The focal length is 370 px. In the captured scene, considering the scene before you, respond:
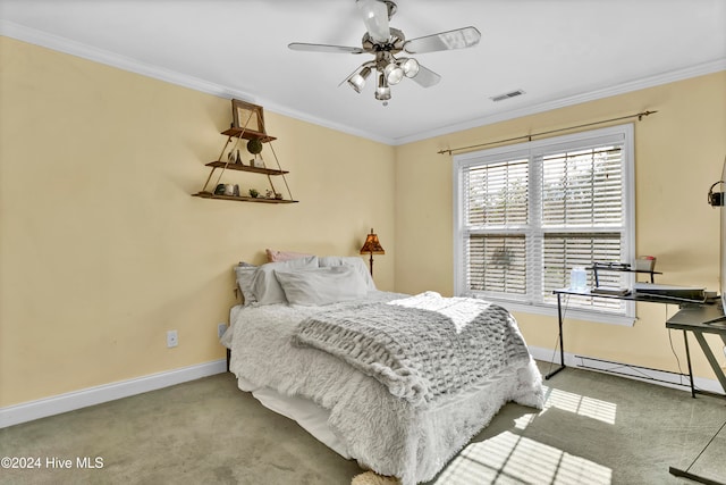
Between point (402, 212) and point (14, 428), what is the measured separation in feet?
13.0

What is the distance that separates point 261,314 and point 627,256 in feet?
9.98

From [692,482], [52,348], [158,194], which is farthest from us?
[158,194]

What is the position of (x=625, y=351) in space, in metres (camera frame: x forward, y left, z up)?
(3.13, -2.22, -0.92)

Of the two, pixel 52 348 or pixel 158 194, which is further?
pixel 158 194

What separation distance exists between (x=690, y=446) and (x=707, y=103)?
241 centimetres

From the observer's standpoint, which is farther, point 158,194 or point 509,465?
point 158,194

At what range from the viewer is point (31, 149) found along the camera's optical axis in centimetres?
238

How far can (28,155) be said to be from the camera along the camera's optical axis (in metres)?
2.37

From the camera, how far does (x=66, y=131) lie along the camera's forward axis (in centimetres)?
251

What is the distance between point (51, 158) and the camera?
96.5 inches

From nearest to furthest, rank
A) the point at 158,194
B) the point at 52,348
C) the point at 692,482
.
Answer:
1. the point at 692,482
2. the point at 52,348
3. the point at 158,194

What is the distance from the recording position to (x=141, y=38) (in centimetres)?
245

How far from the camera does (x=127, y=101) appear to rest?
2.75 metres

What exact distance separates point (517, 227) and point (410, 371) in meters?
2.55

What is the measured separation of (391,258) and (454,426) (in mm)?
2952

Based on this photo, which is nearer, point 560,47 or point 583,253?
point 560,47

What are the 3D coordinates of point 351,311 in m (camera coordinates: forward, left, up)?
(2.52, 0.08, -0.47)

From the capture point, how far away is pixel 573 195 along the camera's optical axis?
134 inches

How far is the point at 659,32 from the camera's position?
7.73 ft

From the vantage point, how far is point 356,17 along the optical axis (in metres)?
2.17

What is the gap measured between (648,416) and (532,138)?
8.18 ft

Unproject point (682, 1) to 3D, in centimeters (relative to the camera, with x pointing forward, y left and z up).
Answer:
(205, -177, 133)
